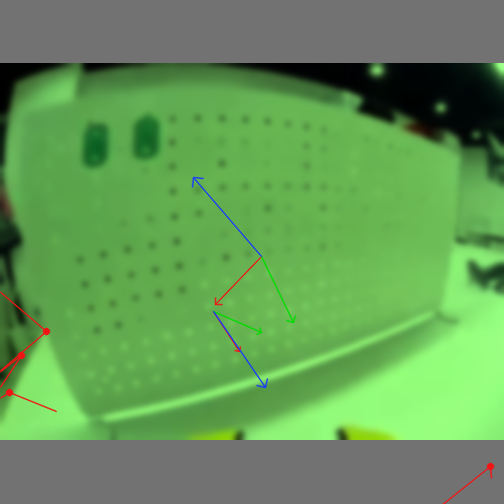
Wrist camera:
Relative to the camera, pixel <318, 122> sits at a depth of 312 millimeters.
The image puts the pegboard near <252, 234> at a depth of 307 millimeters.
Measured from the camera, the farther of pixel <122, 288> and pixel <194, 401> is pixel <194, 401>.
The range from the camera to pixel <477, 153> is 3839 millimeters.
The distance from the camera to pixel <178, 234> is 275 millimeters.
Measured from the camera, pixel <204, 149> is 269 millimeters away.
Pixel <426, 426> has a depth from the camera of 218 millimeters.
